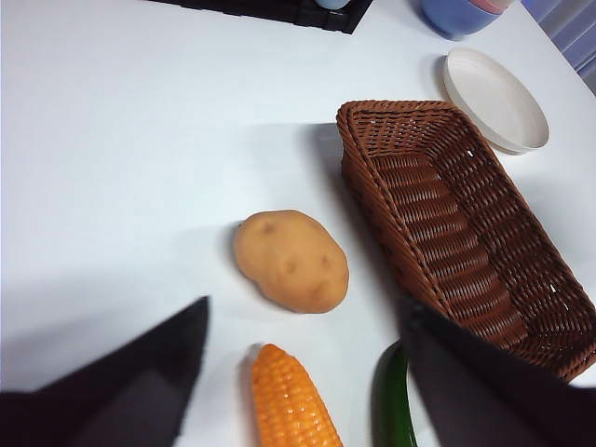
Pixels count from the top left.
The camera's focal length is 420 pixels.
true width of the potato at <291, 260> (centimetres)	9.1
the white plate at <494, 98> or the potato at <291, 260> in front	potato
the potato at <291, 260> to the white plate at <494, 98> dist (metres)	0.562
